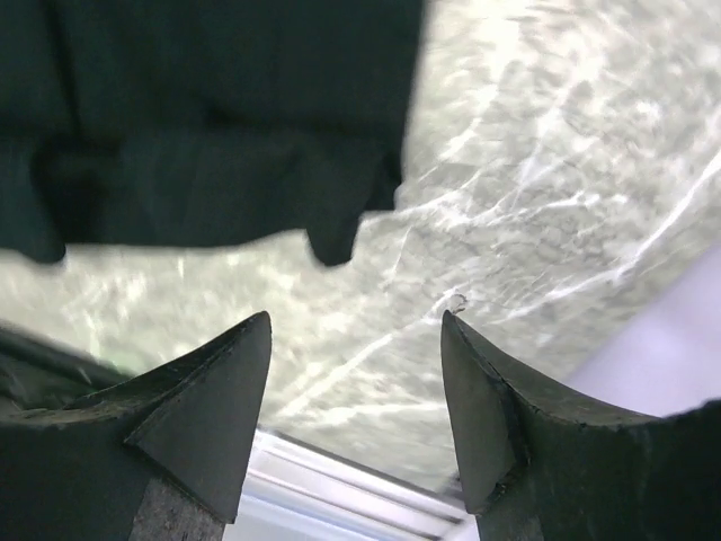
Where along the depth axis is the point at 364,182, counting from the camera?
0.208 m
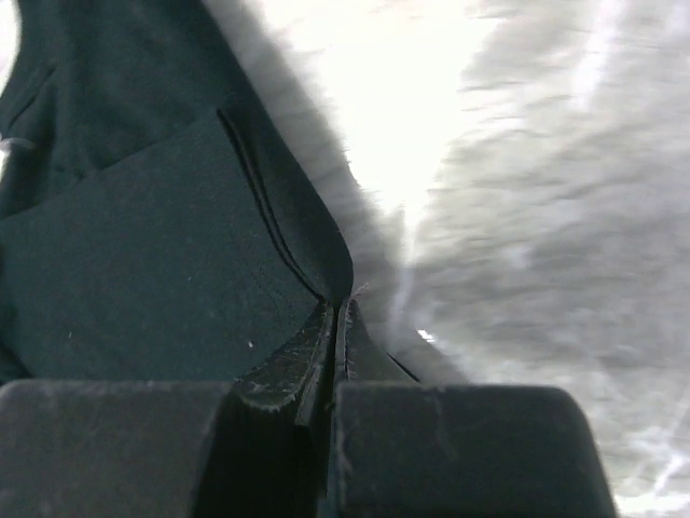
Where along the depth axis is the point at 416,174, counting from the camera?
0.141 m
